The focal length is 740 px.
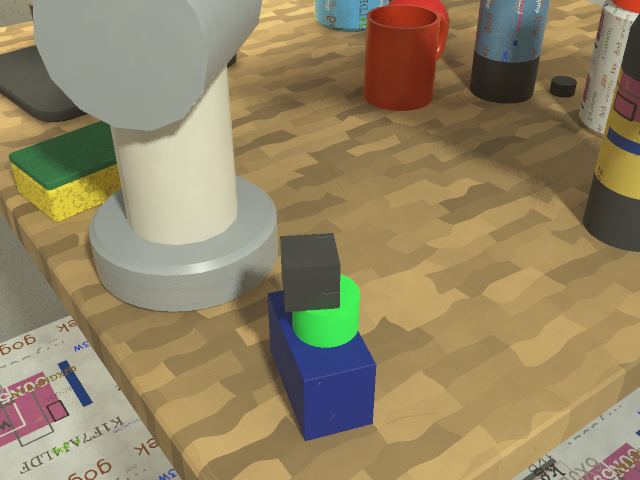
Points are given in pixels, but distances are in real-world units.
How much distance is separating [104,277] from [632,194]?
0.34m

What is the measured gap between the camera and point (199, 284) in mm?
430

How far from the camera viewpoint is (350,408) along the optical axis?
362 millimetres

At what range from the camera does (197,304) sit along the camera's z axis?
438 mm

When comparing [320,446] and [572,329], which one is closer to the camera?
[320,446]

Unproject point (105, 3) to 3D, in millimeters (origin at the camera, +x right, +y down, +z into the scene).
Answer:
(-100, -110, 345)

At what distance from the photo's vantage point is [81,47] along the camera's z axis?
361 mm

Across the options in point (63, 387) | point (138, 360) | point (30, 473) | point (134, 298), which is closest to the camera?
point (138, 360)

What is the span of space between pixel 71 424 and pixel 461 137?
89.5 cm

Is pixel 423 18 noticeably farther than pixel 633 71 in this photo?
Yes

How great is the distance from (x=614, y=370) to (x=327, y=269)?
182mm

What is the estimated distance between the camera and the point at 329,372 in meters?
0.34

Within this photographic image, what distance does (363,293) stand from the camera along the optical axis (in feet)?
1.50

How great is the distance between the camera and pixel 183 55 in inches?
13.84

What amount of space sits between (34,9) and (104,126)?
220mm

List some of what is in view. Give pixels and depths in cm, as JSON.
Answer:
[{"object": "mug", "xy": [402, 55], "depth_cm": 63.8}, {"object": "sponge", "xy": [68, 171], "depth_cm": 51.5}]

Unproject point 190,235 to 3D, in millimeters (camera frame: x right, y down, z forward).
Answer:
(-77, -3, 439)

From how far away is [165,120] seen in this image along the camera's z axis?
374mm
